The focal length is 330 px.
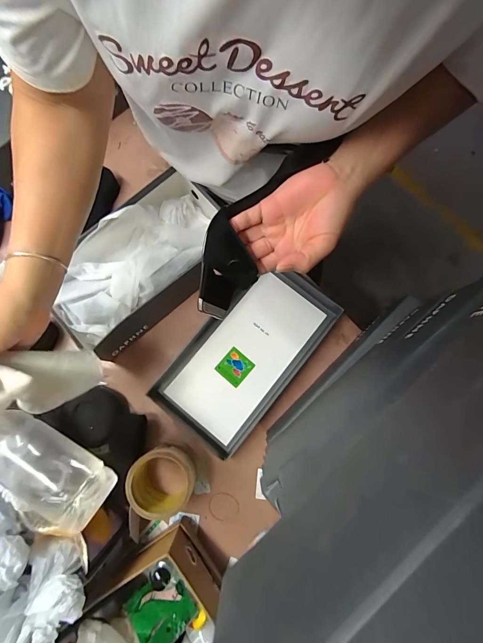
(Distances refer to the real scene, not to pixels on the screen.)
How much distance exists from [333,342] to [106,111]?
45.3 centimetres

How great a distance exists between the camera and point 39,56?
0.853 ft

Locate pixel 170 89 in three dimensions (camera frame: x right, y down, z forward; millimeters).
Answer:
(-55, -180, 258)

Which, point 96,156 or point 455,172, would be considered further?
point 455,172

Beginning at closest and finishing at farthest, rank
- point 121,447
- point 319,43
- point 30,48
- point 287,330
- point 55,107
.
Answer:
point 319,43 → point 30,48 → point 55,107 → point 121,447 → point 287,330

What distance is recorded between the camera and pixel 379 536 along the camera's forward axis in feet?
0.32

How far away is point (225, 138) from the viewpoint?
32.1cm

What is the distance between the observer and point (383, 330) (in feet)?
1.54

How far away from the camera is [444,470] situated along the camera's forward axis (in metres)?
0.10

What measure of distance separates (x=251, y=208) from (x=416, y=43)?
17.4 centimetres

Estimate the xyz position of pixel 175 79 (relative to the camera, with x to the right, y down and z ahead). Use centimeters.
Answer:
(-4.9, -18.0, 24.9)

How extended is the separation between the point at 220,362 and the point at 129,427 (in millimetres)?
173

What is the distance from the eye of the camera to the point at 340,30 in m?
0.21

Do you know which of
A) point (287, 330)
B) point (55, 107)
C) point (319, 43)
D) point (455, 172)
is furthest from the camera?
point (455, 172)

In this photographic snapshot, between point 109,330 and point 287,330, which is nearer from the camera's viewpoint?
point 109,330

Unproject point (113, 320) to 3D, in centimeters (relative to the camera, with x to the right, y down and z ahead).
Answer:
(-19.0, -0.1, 49.8)

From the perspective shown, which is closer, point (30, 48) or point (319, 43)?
point (319, 43)

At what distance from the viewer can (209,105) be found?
0.904 ft

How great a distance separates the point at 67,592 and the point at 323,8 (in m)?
0.54

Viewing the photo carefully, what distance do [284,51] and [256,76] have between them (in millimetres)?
27

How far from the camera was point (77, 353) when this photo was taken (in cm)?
37.8

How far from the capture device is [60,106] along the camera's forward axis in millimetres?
326

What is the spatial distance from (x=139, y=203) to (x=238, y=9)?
373 millimetres
